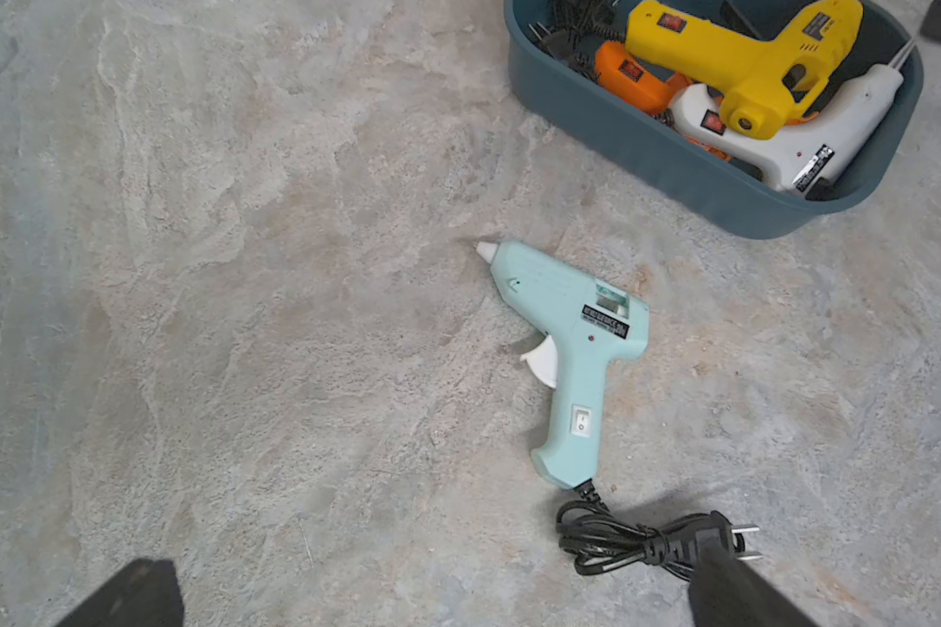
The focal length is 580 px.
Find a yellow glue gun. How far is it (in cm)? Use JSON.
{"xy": [771, 76], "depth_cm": 34.7}
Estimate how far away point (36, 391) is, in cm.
33.5
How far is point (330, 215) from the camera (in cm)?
37.7
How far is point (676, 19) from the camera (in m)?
0.360
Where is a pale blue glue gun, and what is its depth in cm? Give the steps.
Pixel: (593, 321)
Endpoints: (528, 364), (647, 333)
Apparent size = √((647 − 528)² + (364 − 333)²) = 123 px
Real size ≈ 6.9 cm
Distance from the camera = focal length × real size ÷ apparent size = 580 × 6.9 ÷ 123 = 32.5 cm
